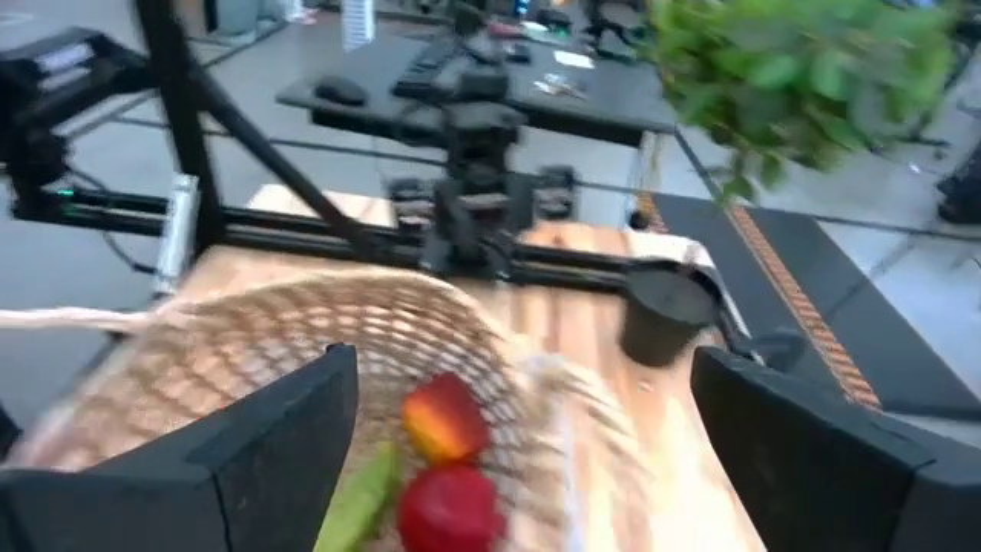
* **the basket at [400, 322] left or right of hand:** left
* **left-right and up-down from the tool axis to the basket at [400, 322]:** 92 mm left; 146 mm down
